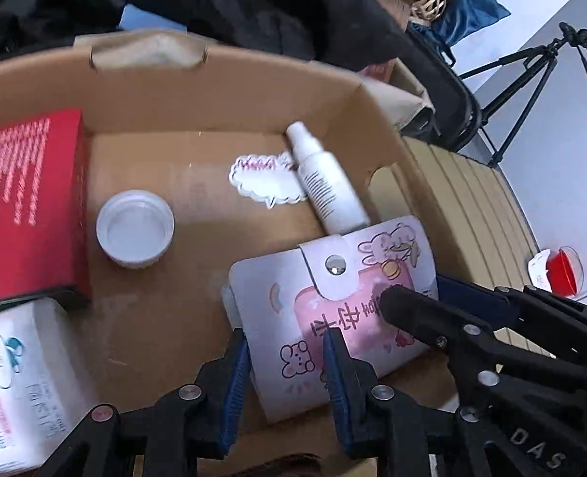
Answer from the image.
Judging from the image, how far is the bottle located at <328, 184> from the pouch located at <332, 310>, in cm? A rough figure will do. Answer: 9cm.
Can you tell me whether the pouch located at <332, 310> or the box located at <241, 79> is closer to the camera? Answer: The pouch.
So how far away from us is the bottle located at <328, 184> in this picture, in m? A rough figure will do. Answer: 0.19m.
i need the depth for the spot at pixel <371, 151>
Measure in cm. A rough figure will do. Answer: 20cm.
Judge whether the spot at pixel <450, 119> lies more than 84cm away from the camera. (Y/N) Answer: N.
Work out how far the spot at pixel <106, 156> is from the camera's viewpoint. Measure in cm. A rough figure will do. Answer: 15cm.
